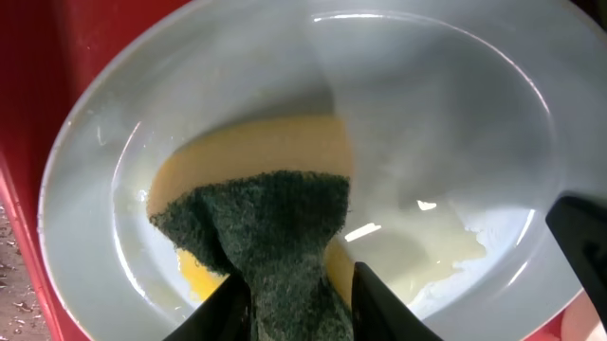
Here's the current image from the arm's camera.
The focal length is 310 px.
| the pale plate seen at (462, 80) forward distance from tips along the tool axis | 2.5 cm. |
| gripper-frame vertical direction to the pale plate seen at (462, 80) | Up. |
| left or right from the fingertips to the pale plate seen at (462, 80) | Right. |
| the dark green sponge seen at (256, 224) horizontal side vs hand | Left. |
